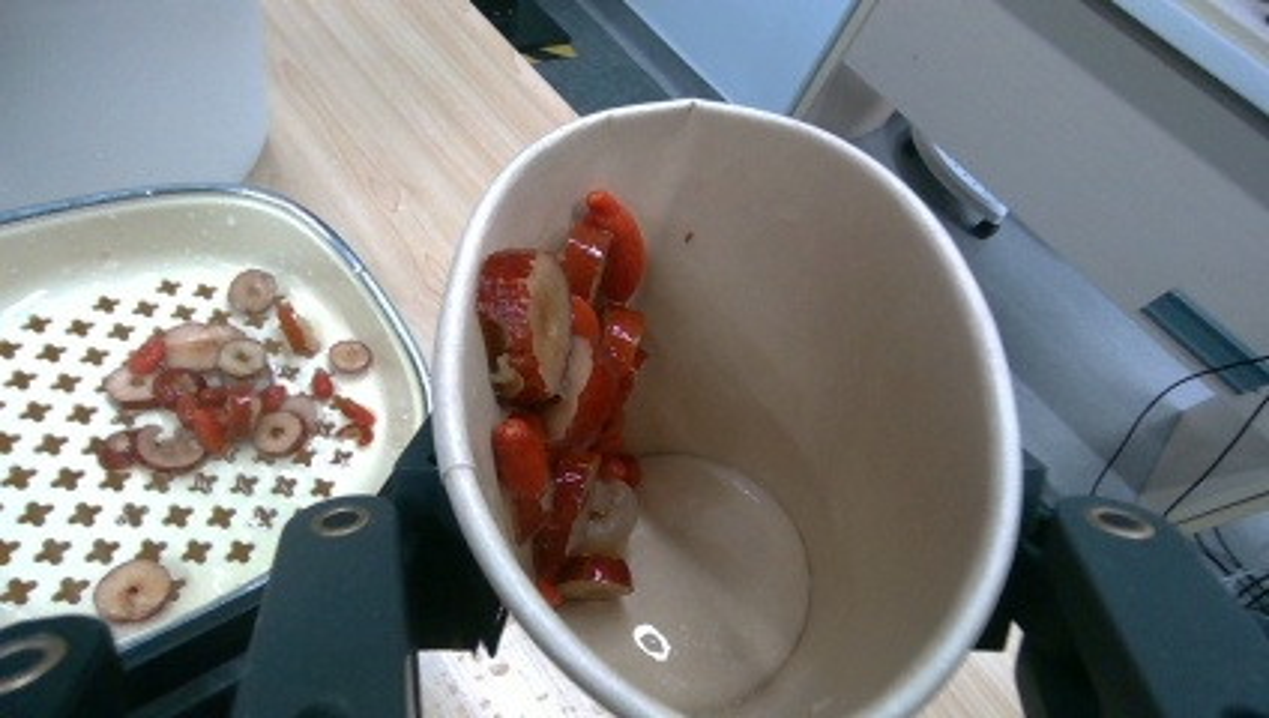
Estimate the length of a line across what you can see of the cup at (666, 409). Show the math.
Real size ≈ 6.6 cm
Edges: (435, 409), (1013, 409)
Size in pixels = 1013 − 435 = 578 px
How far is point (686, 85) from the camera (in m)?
1.70
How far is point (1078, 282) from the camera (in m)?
1.85
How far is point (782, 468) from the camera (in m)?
0.15
